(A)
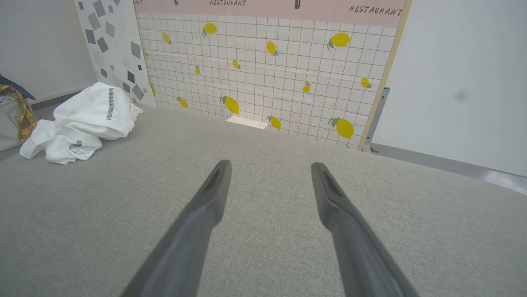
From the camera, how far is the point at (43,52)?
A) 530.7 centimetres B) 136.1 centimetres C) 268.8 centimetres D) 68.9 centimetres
B) 136.1 centimetres
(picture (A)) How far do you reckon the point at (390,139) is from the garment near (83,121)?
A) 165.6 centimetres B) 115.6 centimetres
B) 115.6 centimetres
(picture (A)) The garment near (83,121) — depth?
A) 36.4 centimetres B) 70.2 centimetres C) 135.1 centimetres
A) 36.4 centimetres
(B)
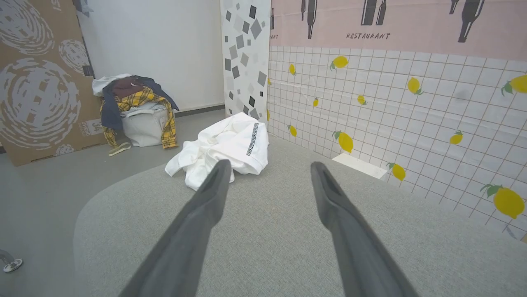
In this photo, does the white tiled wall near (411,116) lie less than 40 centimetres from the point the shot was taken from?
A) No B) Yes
A) No
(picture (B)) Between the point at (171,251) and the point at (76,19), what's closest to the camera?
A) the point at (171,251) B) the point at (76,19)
A) the point at (171,251)
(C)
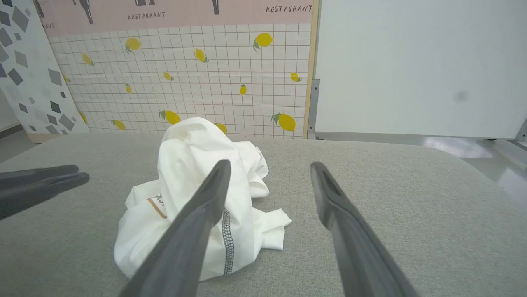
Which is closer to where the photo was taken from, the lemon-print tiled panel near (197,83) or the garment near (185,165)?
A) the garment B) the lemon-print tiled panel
A) the garment
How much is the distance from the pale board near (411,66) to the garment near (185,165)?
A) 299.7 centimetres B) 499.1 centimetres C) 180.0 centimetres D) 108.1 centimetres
D) 108.1 centimetres
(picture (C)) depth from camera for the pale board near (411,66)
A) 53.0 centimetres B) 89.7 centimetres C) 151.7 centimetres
B) 89.7 centimetres
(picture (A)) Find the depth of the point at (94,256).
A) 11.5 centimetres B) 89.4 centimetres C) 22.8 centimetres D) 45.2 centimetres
C) 22.8 centimetres
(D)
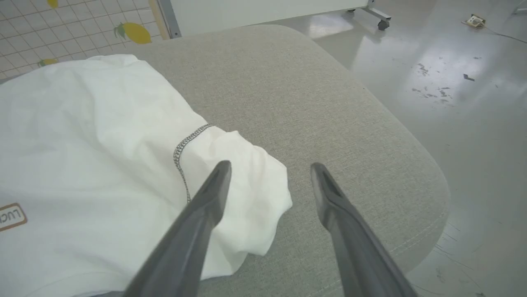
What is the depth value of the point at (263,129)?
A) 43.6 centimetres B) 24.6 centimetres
B) 24.6 centimetres
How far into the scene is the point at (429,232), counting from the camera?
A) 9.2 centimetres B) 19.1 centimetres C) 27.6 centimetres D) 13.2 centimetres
B) 19.1 centimetres
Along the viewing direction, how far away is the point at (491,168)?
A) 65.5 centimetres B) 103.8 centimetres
A) 65.5 centimetres
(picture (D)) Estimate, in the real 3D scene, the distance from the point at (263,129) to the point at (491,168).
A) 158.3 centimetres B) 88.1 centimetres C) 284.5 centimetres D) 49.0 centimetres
B) 88.1 centimetres
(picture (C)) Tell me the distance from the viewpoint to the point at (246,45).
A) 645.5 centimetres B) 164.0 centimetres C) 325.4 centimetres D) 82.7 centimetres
D) 82.7 centimetres
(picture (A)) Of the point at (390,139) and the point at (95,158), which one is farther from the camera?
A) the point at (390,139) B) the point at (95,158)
A) the point at (390,139)
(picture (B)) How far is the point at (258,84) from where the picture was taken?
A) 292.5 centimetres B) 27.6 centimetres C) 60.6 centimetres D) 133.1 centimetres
D) 133.1 centimetres
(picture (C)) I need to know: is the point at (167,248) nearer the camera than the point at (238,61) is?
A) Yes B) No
A) Yes
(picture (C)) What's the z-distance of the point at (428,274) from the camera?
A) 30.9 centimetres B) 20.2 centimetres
B) 20.2 centimetres
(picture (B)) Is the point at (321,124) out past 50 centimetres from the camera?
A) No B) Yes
B) Yes
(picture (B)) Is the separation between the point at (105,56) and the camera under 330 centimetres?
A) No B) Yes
B) Yes
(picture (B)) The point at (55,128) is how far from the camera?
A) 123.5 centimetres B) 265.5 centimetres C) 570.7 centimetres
A) 123.5 centimetres
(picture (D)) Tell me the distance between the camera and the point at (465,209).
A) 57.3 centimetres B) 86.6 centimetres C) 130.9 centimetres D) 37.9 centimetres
A) 57.3 centimetres
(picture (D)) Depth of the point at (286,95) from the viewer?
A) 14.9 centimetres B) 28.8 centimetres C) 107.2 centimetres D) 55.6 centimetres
B) 28.8 centimetres
